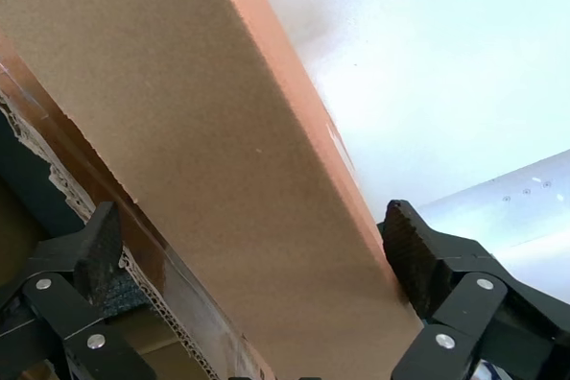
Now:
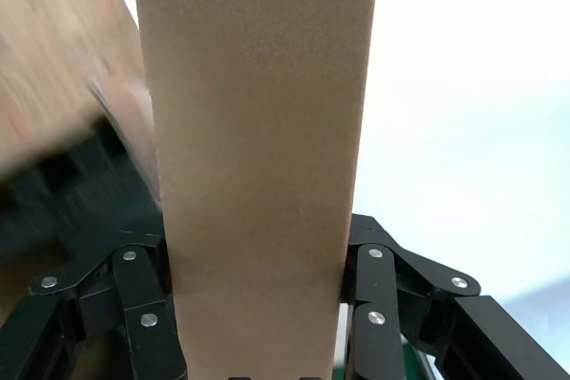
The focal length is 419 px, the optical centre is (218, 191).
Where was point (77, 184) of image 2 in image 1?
out of view
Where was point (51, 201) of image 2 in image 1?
out of view
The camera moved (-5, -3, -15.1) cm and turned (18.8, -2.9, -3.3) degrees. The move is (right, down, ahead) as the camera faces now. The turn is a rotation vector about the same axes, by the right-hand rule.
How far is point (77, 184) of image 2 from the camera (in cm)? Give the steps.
Same point in image 1: out of view, so can't triangulate
Depth by eye ≈ 51.2 cm
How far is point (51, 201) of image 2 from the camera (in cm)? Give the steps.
Same point in image 1: out of view, so can't triangulate
Depth by eye ≈ 50.7 cm
